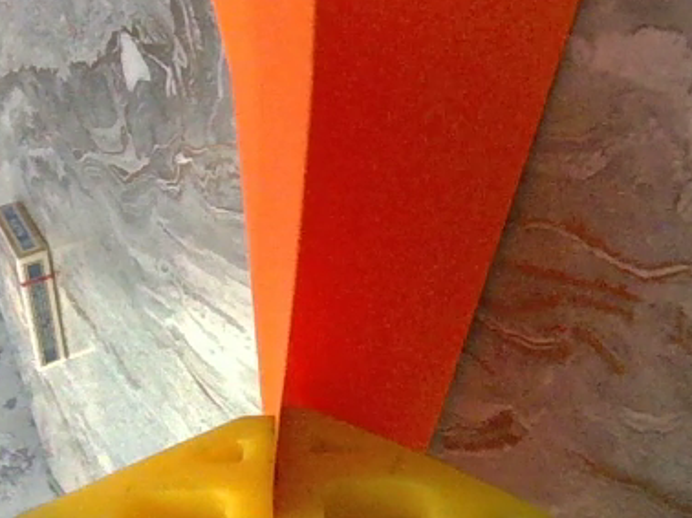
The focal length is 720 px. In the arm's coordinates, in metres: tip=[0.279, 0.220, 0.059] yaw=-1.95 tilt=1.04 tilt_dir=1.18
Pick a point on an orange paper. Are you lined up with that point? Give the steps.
Orange paper: at (398, 4)
Going straight down, the gripper lands at: (514, 337)
Gap right in the picture: about -0.018 m
Gap up in the picture: about 0.051 m
Picture right, in the arm's axes = (cos(yaw), sin(yaw)) = (cos(-1.95), sin(-1.95)) = (-0.370, -0.929)
Picture up, in the arm's axes = (-sin(yaw), cos(yaw)) = (0.929, -0.370)
Move = gap right * picture right + gap up * picture up = -0.018 * (-0.370, -0.929) + 0.051 * (0.929, -0.370) = (0.054, -0.002) m
Goal = tip + move = (0.279, 0.220) + (0.054, -0.002) = (0.333, 0.218) m
Distance to move = sqrt(0.054^2 + (-0.002)^2) = 0.054 m
Lined up (within 0.02 m)? 0.054 >= 0.02, so no
